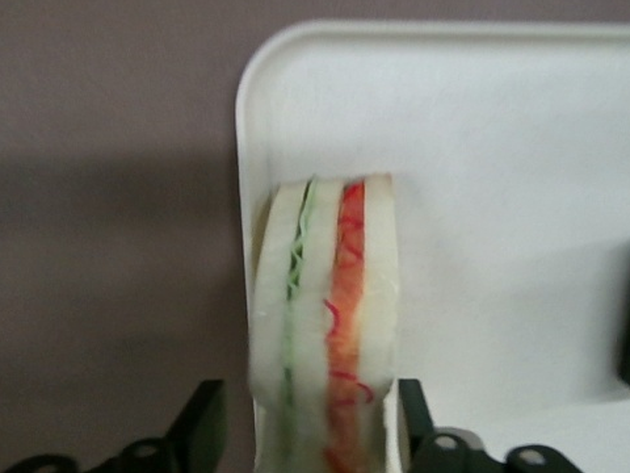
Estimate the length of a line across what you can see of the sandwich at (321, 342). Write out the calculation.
True span ≈ 4.4 cm
Endpoints: (250, 342), (395, 342)
Apparent span = 395 - 250 = 145 px
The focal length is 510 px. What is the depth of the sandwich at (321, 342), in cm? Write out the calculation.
Distance from the camera = focal length * true span / apparent span = 510 * 4.4 / 145 = 15.5 cm
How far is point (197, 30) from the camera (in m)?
0.202
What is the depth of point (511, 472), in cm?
10.7
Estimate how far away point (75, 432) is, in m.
0.216
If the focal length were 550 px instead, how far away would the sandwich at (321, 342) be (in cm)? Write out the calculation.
Distance from the camera = focal length * true span / apparent span = 550 * 4.4 / 145 = 16.7 cm
